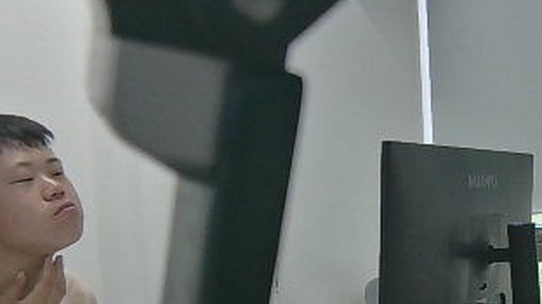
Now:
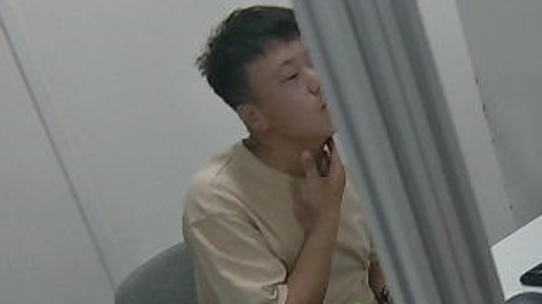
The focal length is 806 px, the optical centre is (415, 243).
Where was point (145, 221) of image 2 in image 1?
out of view
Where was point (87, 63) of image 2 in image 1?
out of view
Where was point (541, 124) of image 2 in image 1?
out of view
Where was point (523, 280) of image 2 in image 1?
out of view
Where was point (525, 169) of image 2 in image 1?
out of view
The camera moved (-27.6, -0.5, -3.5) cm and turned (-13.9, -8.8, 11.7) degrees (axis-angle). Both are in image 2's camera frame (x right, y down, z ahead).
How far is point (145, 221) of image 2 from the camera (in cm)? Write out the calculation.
Same point in image 1: out of view, so can't triangulate
Depth ≈ 233.3 cm
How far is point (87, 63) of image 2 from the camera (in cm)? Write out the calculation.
Same point in image 1: out of view, so can't triangulate
Depth ≈ 221.9 cm
